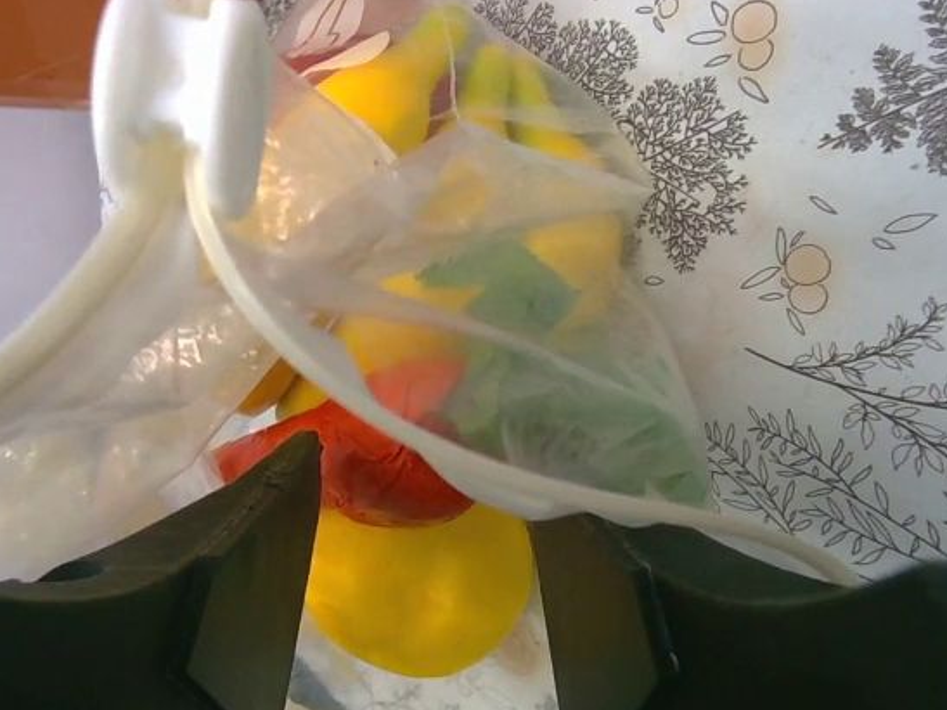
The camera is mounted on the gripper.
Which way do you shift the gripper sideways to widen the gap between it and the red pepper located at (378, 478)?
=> Right.
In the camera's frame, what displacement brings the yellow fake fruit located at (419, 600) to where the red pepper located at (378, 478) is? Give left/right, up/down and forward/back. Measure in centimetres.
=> Left: 0.9 cm, then up: 4.1 cm, then back: 3.2 cm.
